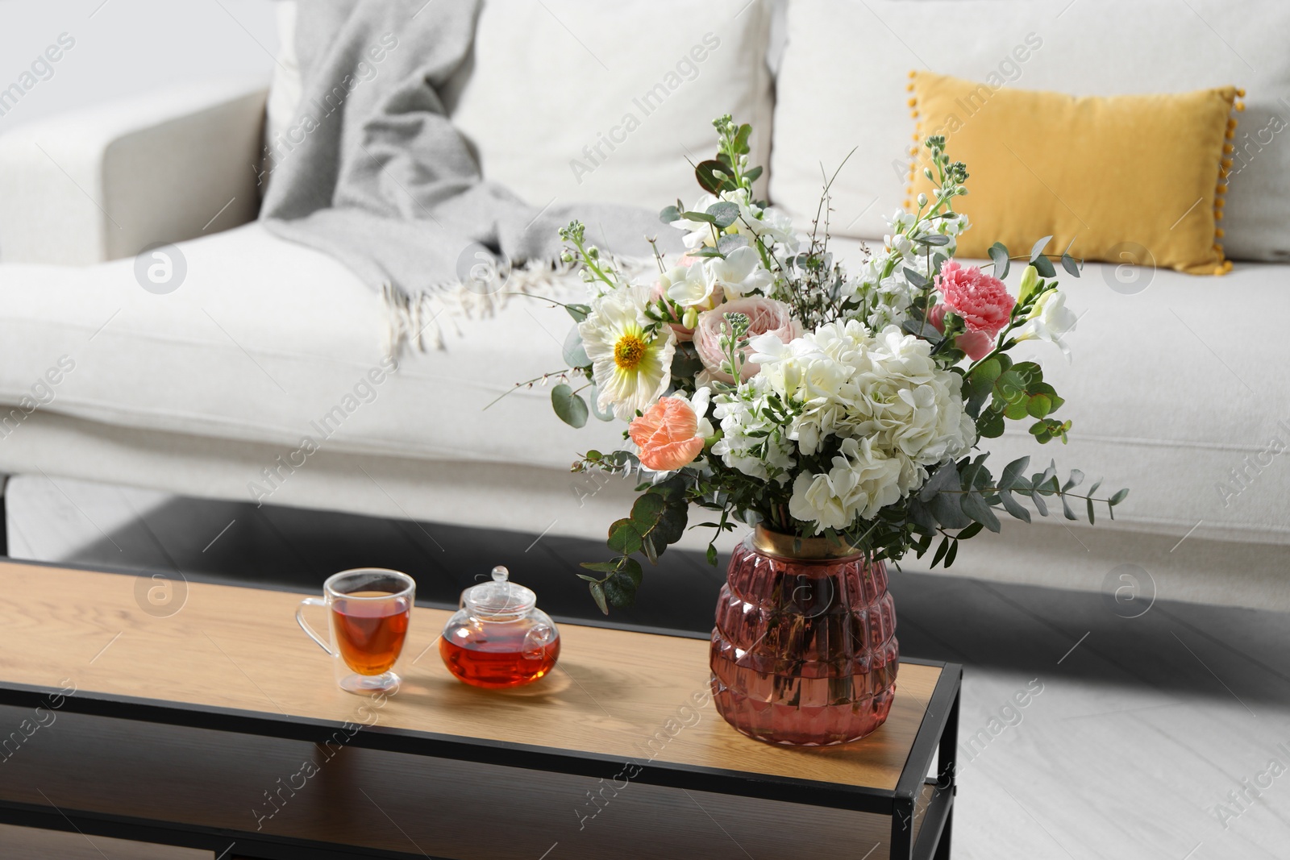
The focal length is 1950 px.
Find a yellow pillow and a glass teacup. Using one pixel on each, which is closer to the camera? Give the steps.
Yellow pillow: pixel (1084, 170), depth ≈ 280.2 cm
Glass teacup: pixel (364, 625), depth ≈ 182.9 cm
Comparison: 182.9 < 280.2
Answer: glass teacup
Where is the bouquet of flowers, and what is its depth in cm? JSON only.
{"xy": [816, 380], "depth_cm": 157.0}
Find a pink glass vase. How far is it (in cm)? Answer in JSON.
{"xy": [804, 642], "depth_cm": 171.2}
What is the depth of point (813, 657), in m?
1.712
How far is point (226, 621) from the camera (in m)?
2.015
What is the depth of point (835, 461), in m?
1.587
